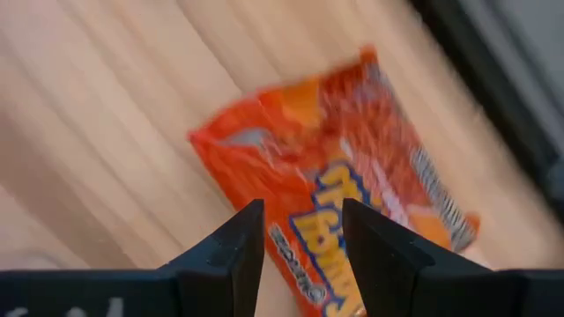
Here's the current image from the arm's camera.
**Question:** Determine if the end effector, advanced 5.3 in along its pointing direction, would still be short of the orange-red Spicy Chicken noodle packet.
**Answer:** no

